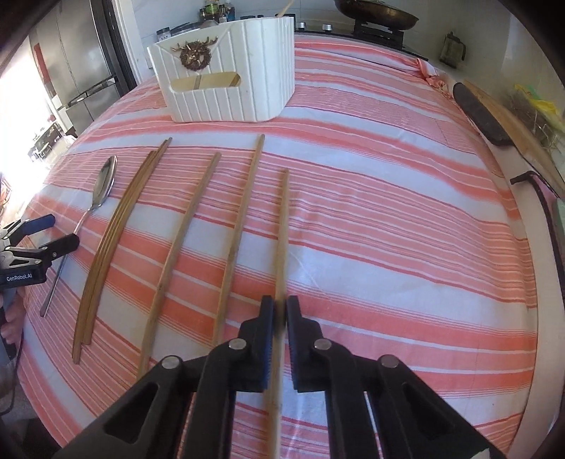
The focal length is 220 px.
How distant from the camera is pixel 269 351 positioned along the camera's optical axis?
0.08m

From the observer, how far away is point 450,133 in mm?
210

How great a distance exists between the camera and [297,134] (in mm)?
204

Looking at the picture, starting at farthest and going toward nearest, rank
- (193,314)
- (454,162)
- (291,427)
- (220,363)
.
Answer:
(454,162), (193,314), (291,427), (220,363)

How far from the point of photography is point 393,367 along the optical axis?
61mm

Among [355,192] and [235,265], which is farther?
[355,192]

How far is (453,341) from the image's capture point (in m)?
0.10

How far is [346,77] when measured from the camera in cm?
29.6

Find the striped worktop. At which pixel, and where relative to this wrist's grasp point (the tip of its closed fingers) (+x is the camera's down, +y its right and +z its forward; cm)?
(388,219), offset (-5.6, 8.4, 2.3)

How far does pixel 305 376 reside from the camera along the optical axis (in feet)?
0.22

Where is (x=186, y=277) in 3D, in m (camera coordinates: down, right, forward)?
(0.022, -0.063, 0.137)

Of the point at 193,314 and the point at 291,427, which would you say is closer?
the point at 291,427

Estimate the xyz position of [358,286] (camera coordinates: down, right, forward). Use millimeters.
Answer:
(27, 51, 130)

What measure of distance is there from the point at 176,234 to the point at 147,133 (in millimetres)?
204

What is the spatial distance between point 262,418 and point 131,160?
29.2 centimetres

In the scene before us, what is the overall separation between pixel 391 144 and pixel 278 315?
20.7 cm

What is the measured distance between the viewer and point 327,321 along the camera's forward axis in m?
0.12

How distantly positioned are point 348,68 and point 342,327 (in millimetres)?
486
